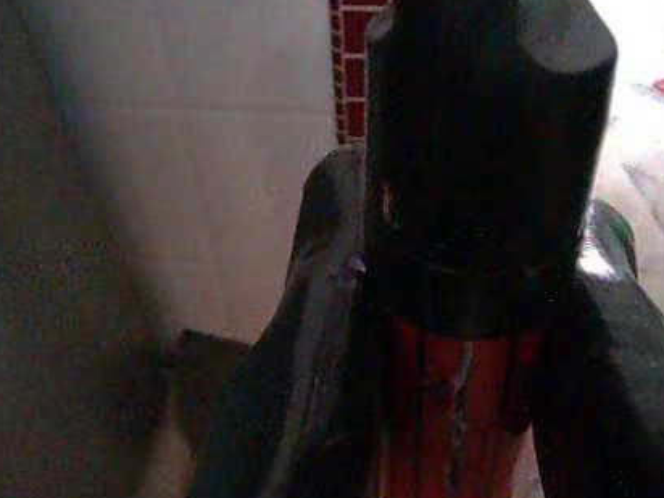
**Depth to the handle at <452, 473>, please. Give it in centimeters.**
roughly 8.3 cm

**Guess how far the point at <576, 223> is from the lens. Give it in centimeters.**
roughly 6.4 cm

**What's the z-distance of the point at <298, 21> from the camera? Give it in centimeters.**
roughly 66.9 cm

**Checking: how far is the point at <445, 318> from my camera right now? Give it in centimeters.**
roughly 6.8 cm

